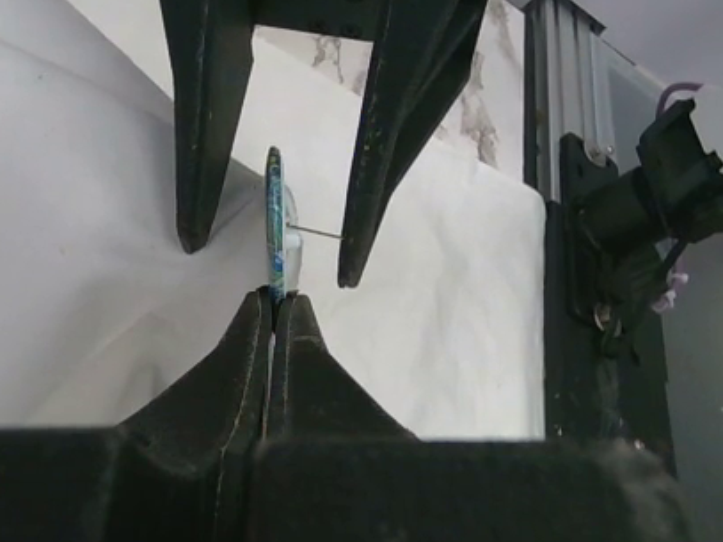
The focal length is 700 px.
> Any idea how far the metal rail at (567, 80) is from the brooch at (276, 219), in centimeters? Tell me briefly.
Looks like 63.9cm.
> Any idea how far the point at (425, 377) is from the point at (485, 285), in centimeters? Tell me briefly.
Looks like 10.2cm.
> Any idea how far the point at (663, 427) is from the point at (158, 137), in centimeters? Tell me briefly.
Looks like 50.2cm.
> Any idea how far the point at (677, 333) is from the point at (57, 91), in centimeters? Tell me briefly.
Looks like 58.6cm.
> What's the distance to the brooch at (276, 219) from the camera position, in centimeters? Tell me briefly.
Depth: 14.5cm.
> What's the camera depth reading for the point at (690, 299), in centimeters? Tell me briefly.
66.9cm, roughly.
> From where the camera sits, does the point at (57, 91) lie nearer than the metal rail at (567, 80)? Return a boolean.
True
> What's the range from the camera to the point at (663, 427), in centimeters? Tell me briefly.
About 56.3cm from the camera.
